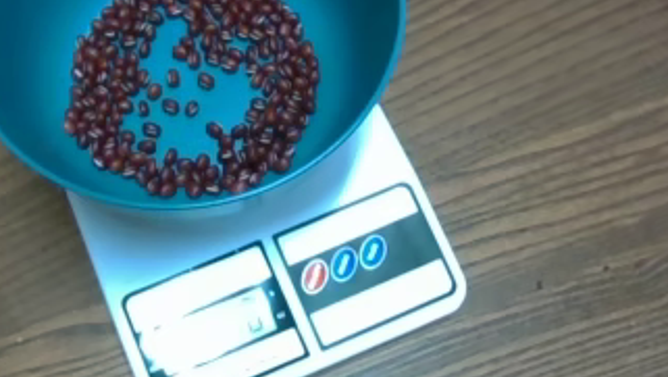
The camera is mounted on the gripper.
### Camera-to-surface at (423, 101) range?
A. 21.1 centimeters
B. 7.2 centimeters
C. 12.3 centimeters
D. 36.0 centimeters
D.

### Tell me the distance between the camera and the scale at (290, 309).
A. 14.3 centimeters
B. 20.7 centimeters
C. 29.7 centimeters
D. 10.0 centimeters
C.

### Say the depth of the surface at (3, 115).
A. 23.8 centimeters
B. 13.2 centimeters
A.

### How far does the surface at (167, 190) lie from the point of view of this shot?
A. 64.1 centimeters
B. 42.6 centimeters
C. 28.4 centimeters
D. 18.9 centimeters
C.

### I need to know: is the surface at (442, 288) over 10 centimeters from the camera?
A. Yes
B. No
A.

### Let me check the distance from the surface at (571, 15) to the scale at (290, 309).
A. 22.3 centimeters
B. 32.9 centimeters
C. 48.5 centimeters
A.

### Looking at this photo, what's the depth of the surface at (229, 286)?
A. 98.7 centimeters
B. 54.0 centimeters
C. 29.5 centimeters
D. 16.2 centimeters
C.

